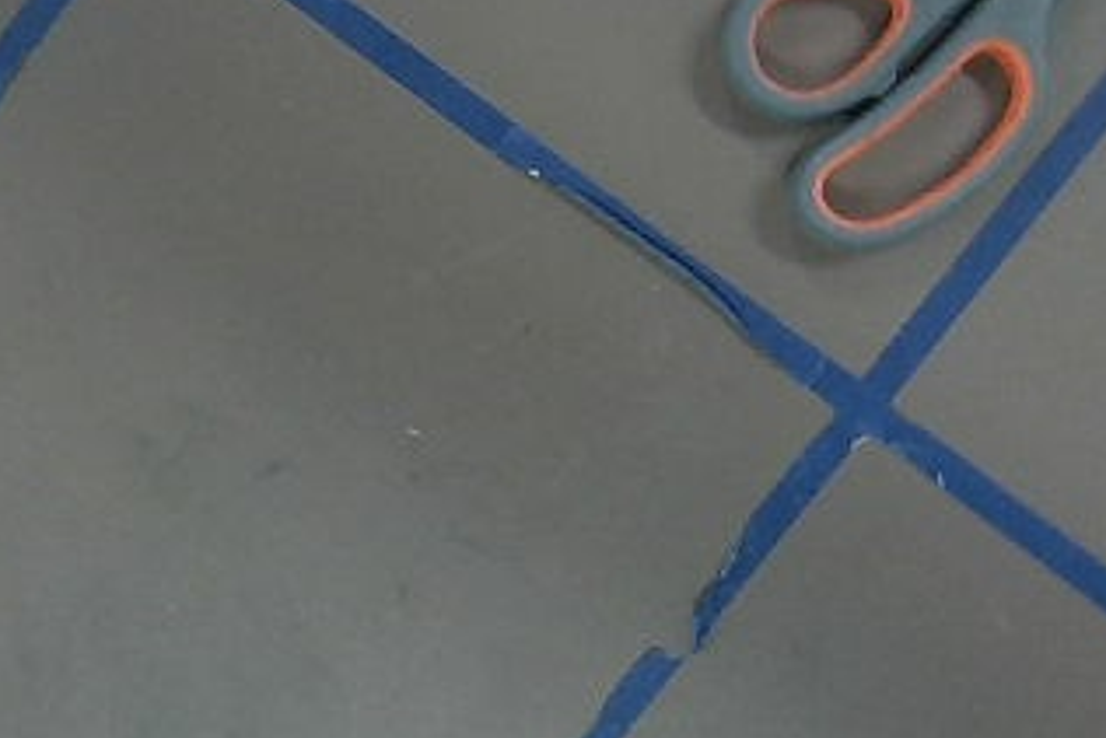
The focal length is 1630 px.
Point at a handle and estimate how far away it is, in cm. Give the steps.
Position in the image: (1006, 29)
Opposite edges: (923, 63), (1007, 157)
Size in pixels = sqrt((1007 - 923)^2 + (157 - 63)^2) = 126 px
Real size ≈ 3.2 cm
Depth = focal length * real size / size in pixels = 1630 * 3.2 / 126 = 41.4 cm
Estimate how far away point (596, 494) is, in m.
0.44
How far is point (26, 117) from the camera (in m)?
0.44
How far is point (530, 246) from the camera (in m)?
0.43
